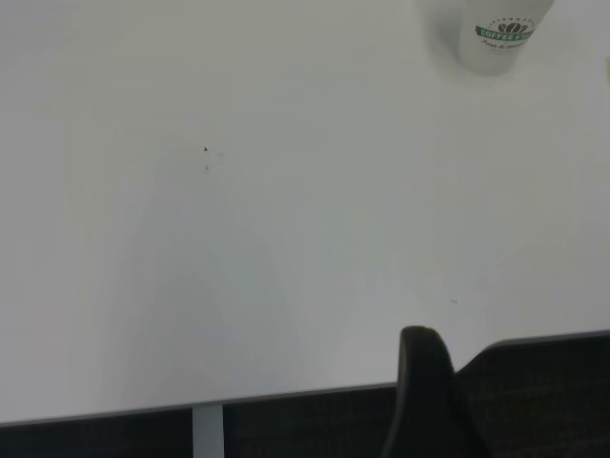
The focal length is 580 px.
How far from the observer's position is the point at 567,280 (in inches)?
20.16

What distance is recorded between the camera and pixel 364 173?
1.818ft

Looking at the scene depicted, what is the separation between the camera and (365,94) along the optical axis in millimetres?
595

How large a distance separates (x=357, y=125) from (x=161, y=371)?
0.295 m

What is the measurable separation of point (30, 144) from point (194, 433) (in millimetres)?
1003

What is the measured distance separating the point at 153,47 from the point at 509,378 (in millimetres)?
1214

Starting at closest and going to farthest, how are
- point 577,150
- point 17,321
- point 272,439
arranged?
point 17,321 → point 577,150 → point 272,439

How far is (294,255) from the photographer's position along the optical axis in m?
0.515

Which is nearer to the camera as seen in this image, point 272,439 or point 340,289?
point 340,289

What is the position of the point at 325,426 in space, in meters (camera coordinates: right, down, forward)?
(0.034, 0.460, 1.411)

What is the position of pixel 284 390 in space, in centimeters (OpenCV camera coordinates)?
(-2.1, 12.3, 46.3)

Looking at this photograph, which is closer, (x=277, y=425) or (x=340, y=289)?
(x=340, y=289)

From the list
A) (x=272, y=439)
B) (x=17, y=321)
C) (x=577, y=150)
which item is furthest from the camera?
(x=272, y=439)

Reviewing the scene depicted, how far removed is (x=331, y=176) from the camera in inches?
21.68

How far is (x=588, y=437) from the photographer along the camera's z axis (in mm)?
1413

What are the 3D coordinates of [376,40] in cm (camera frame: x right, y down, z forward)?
(7.0, -20.9, 62.7)

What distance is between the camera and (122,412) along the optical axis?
45.5cm

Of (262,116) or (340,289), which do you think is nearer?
(340,289)

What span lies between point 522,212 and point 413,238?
10.6 centimetres

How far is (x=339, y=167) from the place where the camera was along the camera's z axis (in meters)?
0.556

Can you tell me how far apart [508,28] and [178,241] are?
1.167ft

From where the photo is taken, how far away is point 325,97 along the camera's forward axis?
1.940 ft

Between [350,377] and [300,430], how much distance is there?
3.289ft
